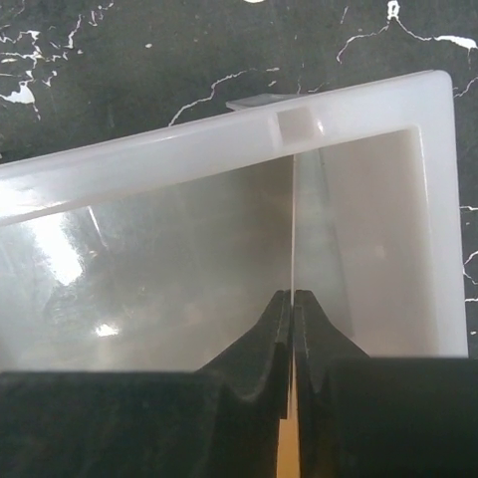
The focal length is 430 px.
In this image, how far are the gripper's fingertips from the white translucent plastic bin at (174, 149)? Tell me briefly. My estimate: 3.2 inches.
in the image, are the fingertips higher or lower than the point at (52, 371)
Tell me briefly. The fingertips are higher in the image.
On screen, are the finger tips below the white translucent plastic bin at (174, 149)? Yes.
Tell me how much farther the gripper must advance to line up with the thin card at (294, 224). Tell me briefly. Around 1.4 inches forward.
